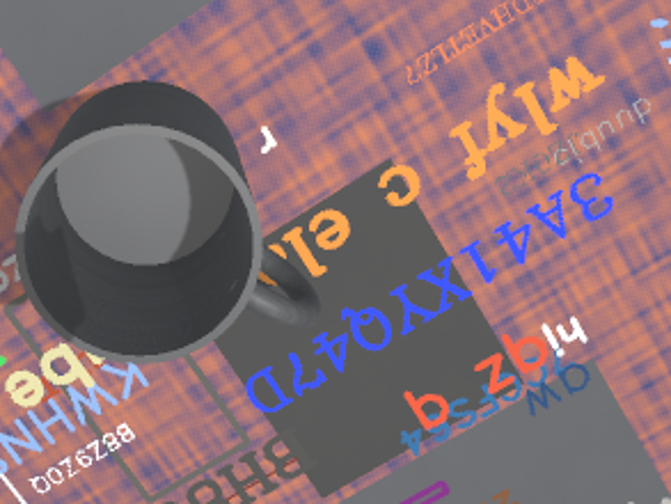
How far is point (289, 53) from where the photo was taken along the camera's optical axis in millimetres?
452

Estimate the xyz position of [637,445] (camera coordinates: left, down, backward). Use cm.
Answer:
(-13.9, 9.1, -52.5)

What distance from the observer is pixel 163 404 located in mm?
486

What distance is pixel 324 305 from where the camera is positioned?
0.48 metres

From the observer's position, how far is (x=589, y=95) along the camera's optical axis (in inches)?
18.73

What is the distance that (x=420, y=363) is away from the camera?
498mm

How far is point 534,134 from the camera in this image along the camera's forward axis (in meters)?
0.48

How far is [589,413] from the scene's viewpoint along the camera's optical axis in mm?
517

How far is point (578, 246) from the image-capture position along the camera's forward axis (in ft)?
1.62

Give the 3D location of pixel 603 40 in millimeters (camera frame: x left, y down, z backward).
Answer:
(-107, -86, -470)

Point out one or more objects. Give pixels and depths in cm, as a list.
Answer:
- mug (150,230): 45.9 cm
